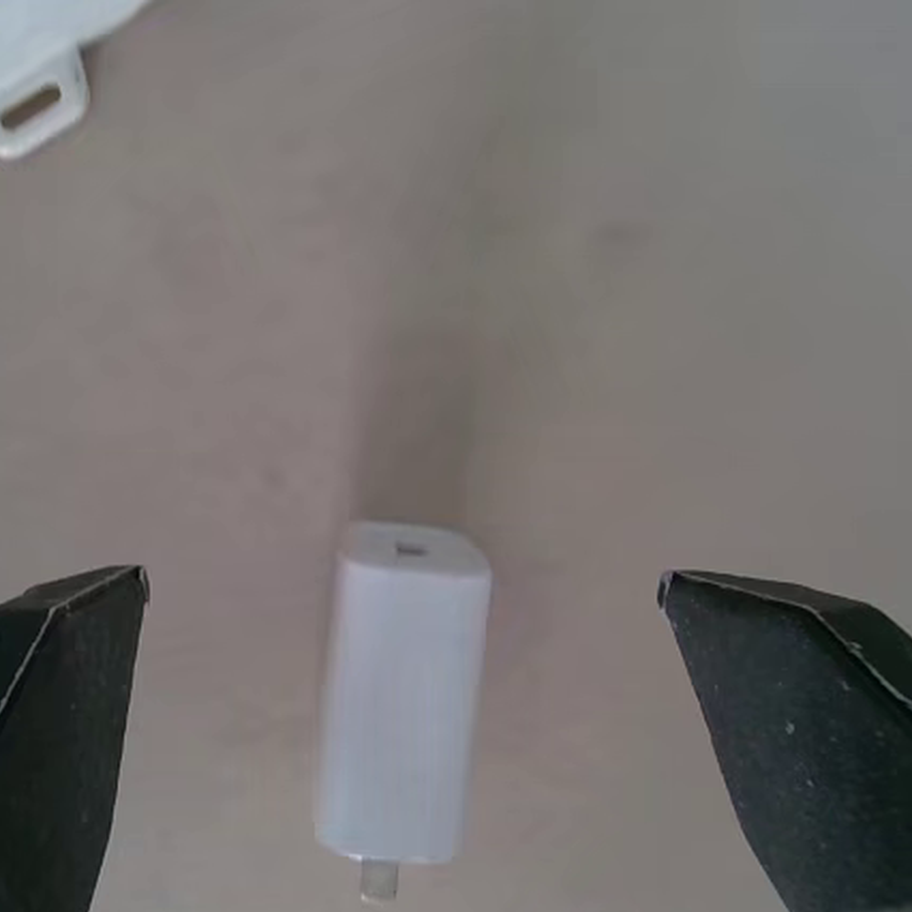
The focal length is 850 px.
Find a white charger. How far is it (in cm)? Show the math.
Pixel: (407, 690)
Edge pixels: (321, 704), (474, 722)
Apparent span = √((474 - 321)² + (722 - 704)²) = 154 px
Actual span ≈ 2.3 cm
Distance from the camera = focal length · actual span / apparent span = 850 · 2.3 / 154 = 12.7 cm
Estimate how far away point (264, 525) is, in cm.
15.7
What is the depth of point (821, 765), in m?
0.074
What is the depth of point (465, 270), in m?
0.151
